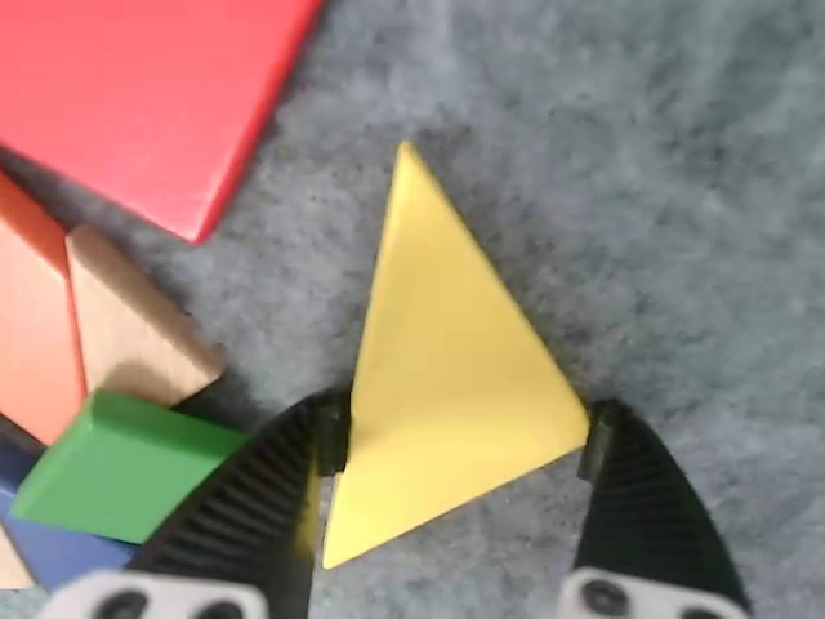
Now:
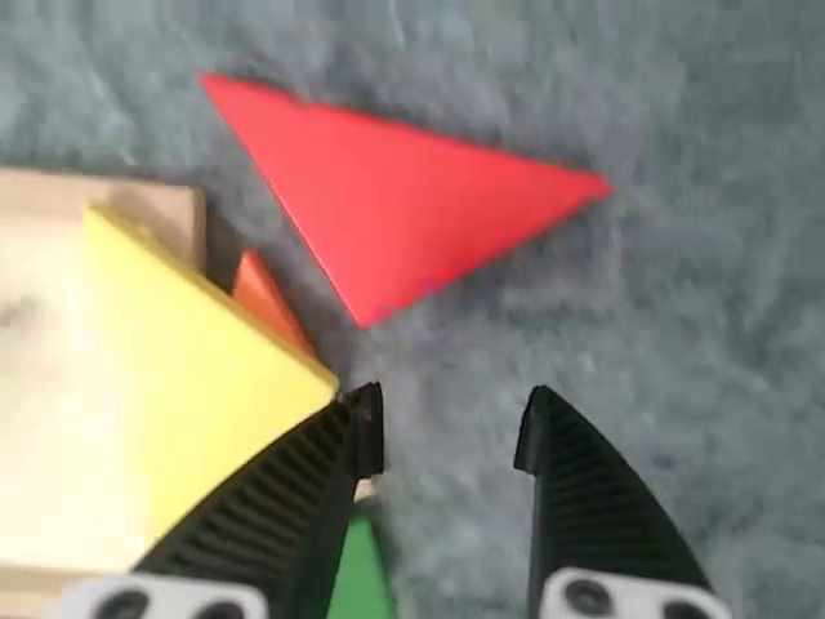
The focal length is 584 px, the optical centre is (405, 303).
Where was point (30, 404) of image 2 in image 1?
out of view
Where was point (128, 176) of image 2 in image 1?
out of view
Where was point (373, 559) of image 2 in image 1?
hidden
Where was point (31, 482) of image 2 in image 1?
out of view
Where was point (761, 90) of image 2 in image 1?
out of view
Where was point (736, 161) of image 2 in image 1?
out of view
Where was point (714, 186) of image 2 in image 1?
out of view
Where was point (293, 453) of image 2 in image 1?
on the gripper
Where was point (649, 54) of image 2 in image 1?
out of view
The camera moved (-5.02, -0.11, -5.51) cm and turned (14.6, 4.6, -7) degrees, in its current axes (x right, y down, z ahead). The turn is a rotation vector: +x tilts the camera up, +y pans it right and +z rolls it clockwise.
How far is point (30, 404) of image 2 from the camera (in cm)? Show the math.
Match in image 1: out of view, so can't triangulate
Estimated depth ~ 15.9 cm
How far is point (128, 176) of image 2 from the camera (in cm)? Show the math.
Match in image 1: out of view, so can't triangulate
Estimated depth ~ 14.4 cm
